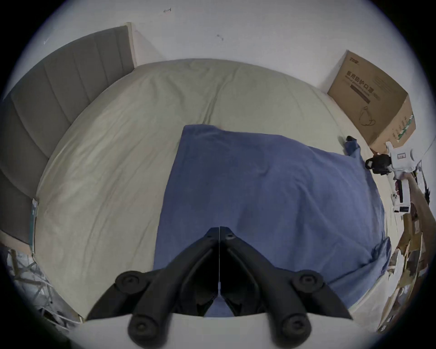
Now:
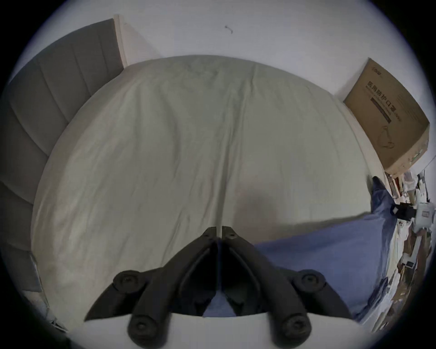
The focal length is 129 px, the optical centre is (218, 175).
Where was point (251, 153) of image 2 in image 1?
[227, 104]
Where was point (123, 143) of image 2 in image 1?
[144, 104]
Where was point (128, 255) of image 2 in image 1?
[139, 153]
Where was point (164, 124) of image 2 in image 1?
[172, 94]
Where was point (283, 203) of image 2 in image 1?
[248, 126]
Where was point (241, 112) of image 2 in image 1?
[223, 88]
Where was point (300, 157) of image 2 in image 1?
[264, 109]
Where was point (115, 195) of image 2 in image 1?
[137, 126]
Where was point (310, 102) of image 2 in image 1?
[283, 86]
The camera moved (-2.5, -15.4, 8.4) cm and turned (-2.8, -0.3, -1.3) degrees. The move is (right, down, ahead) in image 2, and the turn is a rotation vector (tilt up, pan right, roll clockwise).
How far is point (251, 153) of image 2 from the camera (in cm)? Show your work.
Same point in image 1: (227, 104)
Lens distortion: too large to triangulate
Depth by eye ~ 19.9 cm
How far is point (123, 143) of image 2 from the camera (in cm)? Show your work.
Same point in image 1: (144, 104)
Lens distortion: too large to triangulate
Depth by eye ~ 18.9 cm
